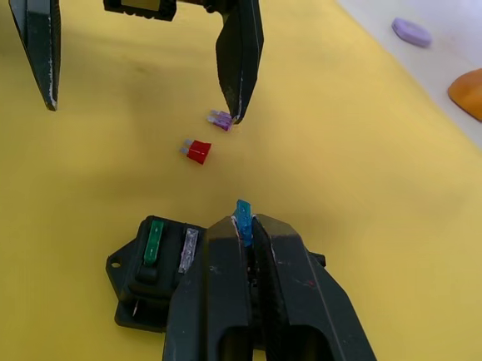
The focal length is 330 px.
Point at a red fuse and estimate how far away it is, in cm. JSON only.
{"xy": [196, 150], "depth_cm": 22.2}
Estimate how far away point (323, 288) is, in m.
0.07
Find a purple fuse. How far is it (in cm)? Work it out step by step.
Position in the image: (221, 119)
Edges: (210, 113), (231, 124)
Span in pixels = sqrt((231 - 210)**2 + (124 - 113)**2) = 24 px
Physical span ~ 2.0 cm
Depth = focal length * physical span / span in pixels = 330 * 2.0 / 24 = 27.5 cm
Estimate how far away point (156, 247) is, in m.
0.14
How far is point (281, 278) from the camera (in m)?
0.07
